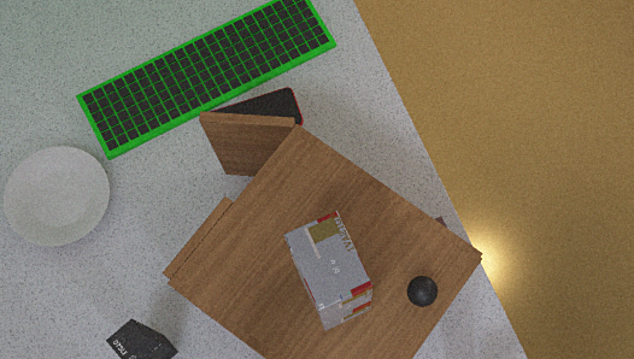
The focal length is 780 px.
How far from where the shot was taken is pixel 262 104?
1.350 m

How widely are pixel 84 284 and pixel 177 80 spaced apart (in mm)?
374

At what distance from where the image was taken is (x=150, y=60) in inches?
54.28

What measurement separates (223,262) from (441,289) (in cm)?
28.8

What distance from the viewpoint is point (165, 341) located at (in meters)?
1.192

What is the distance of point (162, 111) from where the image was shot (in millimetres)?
1345

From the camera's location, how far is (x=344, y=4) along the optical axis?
1412 mm

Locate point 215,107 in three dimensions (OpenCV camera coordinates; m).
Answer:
(-0.173, -0.122, 1.361)

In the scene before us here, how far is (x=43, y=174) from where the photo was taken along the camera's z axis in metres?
1.332

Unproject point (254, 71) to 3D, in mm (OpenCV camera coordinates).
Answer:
(-105, -184, 1360)

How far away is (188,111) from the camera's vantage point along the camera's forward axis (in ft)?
4.412

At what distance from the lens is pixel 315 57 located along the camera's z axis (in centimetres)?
137.9

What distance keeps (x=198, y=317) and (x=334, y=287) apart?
1.549ft

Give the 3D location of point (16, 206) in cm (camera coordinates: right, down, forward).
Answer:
(-48.6, 4.5, 130.8)

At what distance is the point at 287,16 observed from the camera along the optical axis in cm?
139.1
